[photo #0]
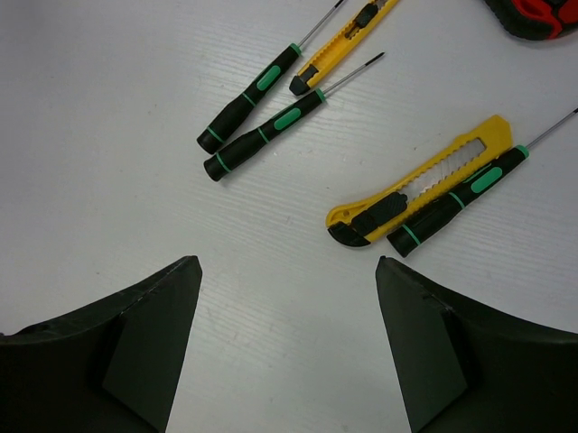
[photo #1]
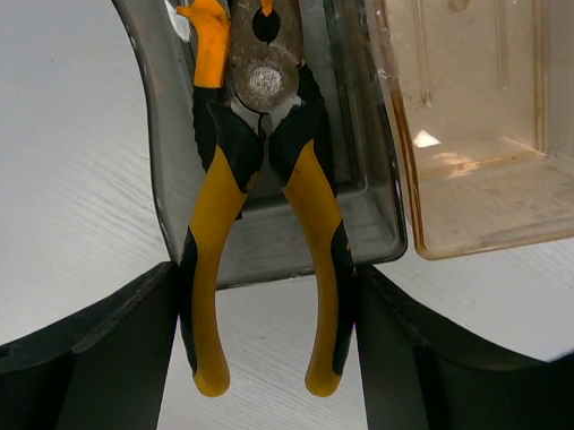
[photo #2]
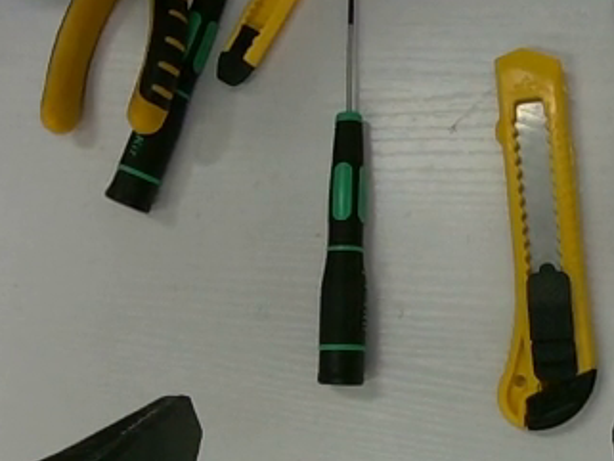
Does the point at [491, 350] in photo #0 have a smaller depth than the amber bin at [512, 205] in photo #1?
Yes

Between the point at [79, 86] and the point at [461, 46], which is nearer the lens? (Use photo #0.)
The point at [461, 46]

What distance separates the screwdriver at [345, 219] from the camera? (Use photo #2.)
265 millimeters

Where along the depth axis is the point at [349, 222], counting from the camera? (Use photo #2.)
265 millimeters

